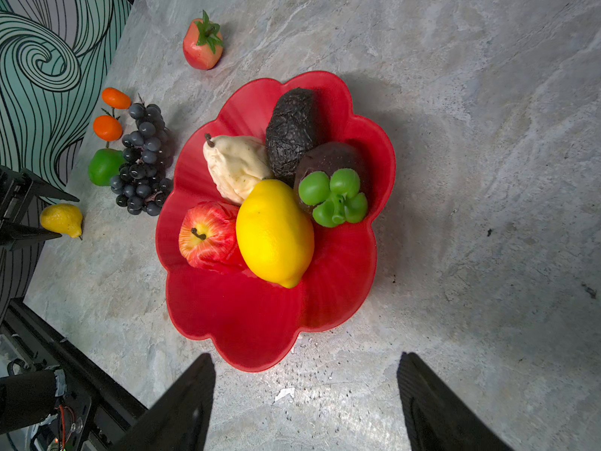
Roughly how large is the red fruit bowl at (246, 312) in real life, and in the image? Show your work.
Actual size ≈ 24.8 cm
Edge pixels: (241, 370), (302, 73)
Size in pixels = √((302 − 241)² + (370 − 73)²) = 303 px
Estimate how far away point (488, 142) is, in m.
0.20
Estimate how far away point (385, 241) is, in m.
0.22
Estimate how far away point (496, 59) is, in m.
0.22
